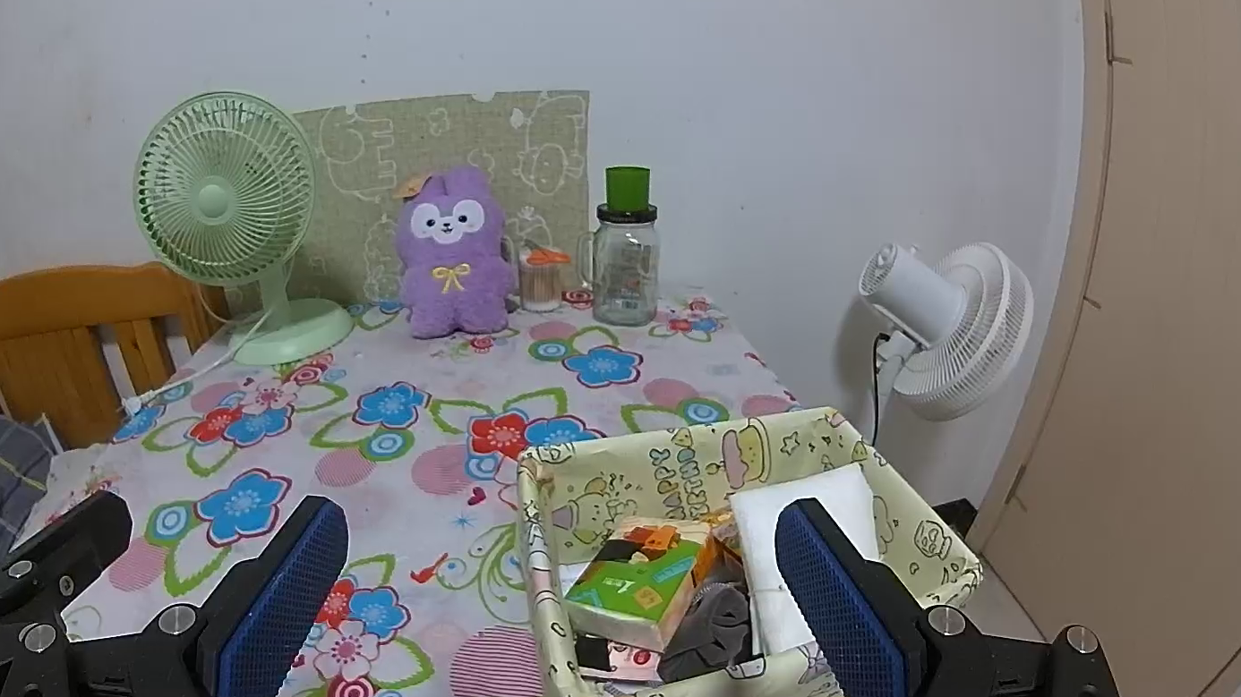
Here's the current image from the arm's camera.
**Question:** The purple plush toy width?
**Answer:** around 0.126 m

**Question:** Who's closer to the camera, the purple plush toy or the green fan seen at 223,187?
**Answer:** the green fan

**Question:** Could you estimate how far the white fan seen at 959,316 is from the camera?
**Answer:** around 0.652 m

